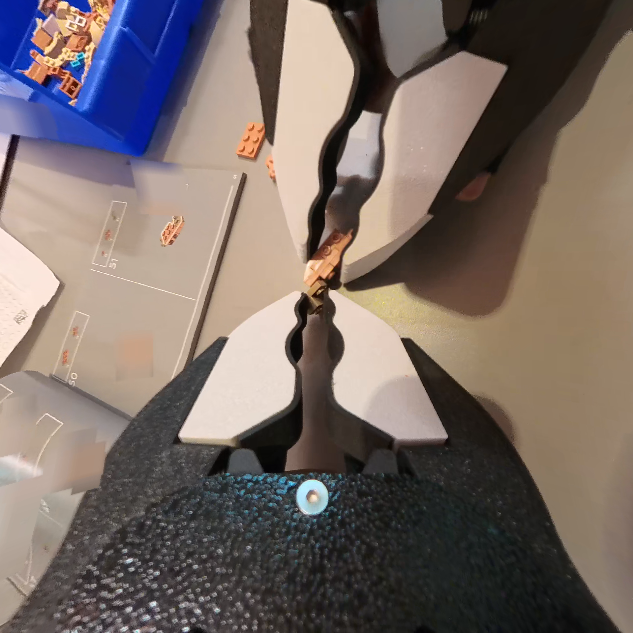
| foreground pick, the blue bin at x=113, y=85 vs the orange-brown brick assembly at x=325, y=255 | orange-brown brick assembly |
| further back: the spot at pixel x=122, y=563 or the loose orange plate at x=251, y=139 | loose orange plate at x=251, y=139 |
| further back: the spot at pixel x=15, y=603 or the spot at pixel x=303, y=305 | spot at pixel x=15, y=603 |
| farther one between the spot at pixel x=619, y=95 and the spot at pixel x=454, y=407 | spot at pixel x=619, y=95 |
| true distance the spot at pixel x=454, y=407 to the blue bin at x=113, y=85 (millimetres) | 264 |
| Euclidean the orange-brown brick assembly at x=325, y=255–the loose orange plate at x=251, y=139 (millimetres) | 110 |
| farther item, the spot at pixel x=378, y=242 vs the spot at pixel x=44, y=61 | spot at pixel x=44, y=61 |
